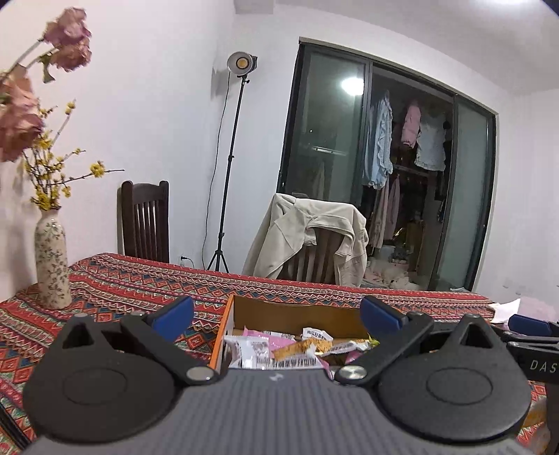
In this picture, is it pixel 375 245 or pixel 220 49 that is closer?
pixel 220 49

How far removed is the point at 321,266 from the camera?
4.346 feet

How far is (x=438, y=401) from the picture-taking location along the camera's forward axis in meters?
0.041

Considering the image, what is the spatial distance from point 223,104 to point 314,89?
31.58 inches

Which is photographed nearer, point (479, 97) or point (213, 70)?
point (213, 70)

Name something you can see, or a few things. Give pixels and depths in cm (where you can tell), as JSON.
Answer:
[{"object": "beige jacket", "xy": [307, 238], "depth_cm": 127.8}, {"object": "open cardboard box", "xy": [297, 312], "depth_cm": 45.8}, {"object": "floral vase", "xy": [51, 263]}]

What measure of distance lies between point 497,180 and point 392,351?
3.137 meters

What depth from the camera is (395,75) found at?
2.031m

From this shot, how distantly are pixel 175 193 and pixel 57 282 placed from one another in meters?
1.010

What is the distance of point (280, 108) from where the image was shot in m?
1.850

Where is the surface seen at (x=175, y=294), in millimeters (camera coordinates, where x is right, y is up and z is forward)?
(-232, -138, 550)

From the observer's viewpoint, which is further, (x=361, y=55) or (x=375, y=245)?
(x=375, y=245)

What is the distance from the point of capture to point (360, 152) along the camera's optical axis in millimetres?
2063

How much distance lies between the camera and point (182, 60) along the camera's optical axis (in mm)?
1041

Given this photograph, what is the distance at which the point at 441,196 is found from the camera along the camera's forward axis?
10.706 ft

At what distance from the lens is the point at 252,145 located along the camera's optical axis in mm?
1855

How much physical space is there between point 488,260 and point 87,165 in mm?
3297

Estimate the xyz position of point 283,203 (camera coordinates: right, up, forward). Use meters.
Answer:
(0.031, 0.143, 1.263)
